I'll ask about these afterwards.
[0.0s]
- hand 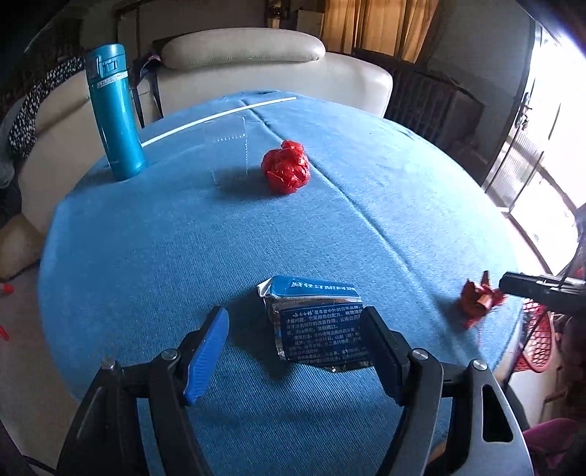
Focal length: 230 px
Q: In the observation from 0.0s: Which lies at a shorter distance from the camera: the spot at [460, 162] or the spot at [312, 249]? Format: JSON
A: {"answer": "spot at [312, 249]"}
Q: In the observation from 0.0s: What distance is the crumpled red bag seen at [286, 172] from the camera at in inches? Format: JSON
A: {"answer_in": 9.5}
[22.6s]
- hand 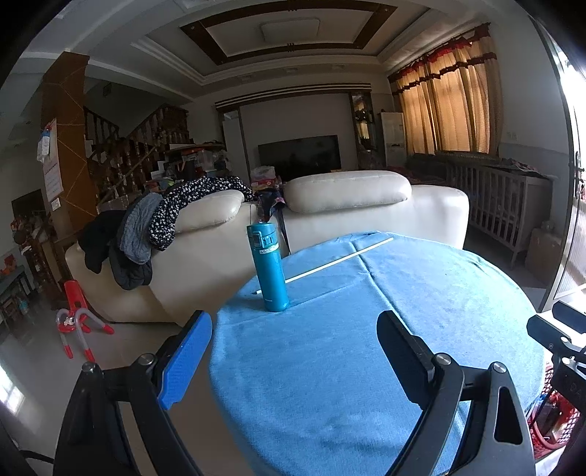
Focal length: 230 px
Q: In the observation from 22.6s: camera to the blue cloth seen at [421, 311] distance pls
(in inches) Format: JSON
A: {"answer_in": 17.8}
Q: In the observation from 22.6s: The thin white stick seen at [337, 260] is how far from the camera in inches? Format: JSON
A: {"answer_in": 29.0}
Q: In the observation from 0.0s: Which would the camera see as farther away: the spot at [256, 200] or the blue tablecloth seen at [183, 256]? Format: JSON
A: {"answer": "spot at [256, 200]"}
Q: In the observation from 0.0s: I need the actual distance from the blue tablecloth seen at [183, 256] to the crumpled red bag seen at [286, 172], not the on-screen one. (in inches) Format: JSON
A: {"answer_in": 5.6}
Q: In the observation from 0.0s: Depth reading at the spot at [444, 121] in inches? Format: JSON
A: {"answer_in": 51.4}
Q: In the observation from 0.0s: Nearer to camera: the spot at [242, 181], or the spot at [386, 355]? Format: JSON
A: {"answer": "spot at [386, 355]"}
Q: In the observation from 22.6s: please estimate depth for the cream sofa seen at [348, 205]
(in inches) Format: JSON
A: {"answer_in": 32.8}
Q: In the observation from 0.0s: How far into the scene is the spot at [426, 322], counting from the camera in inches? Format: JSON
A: {"answer_in": 6.9}
